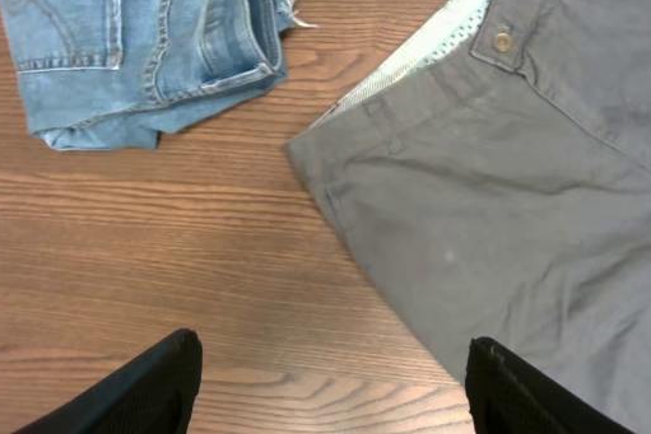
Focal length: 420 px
Is the small round metal-look button at (506,40) within a radius of 240 millimetres around the gripper fingertips?
=> No
